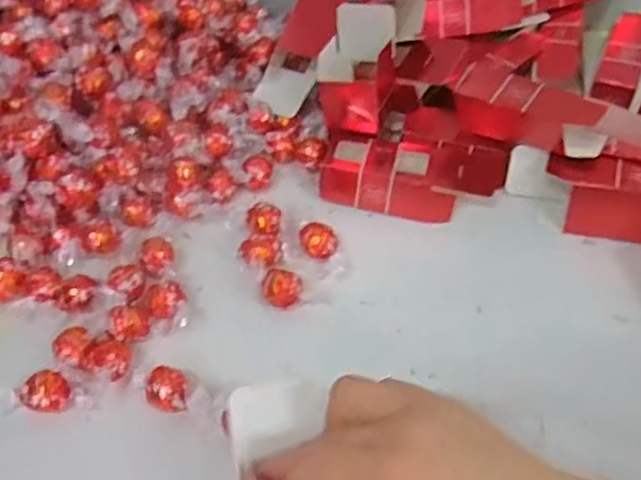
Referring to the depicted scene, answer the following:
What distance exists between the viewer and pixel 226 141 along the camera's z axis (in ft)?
1.815

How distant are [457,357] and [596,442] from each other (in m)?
0.102

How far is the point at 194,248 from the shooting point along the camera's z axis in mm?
531

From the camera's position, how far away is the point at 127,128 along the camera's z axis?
0.541 meters

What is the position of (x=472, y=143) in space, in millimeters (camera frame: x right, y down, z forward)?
(128, -81, 551)

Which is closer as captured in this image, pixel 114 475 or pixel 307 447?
pixel 307 447

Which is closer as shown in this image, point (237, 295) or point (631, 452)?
point (631, 452)

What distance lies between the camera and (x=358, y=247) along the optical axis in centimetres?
53.4

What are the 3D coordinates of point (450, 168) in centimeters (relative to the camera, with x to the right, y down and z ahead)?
(10.8, -6.0, 54.8)

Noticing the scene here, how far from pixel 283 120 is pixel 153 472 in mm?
316

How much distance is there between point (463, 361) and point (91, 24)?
43.4cm

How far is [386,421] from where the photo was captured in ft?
0.845

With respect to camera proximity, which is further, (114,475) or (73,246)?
(73,246)

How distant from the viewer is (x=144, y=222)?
1.769ft

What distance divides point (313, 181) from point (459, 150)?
0.414ft

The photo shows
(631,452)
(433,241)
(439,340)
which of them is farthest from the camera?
(433,241)

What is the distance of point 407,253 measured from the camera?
1.734 ft

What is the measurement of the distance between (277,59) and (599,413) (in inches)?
16.17

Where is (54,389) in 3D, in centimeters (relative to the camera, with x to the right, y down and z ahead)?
(-17.8, 10.0, 44.0)

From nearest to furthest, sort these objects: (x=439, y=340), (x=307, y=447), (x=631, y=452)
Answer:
(x=307, y=447)
(x=631, y=452)
(x=439, y=340)

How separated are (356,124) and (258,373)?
23.3 centimetres

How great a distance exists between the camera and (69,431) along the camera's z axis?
17.43 inches

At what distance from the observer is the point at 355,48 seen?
0.529 m
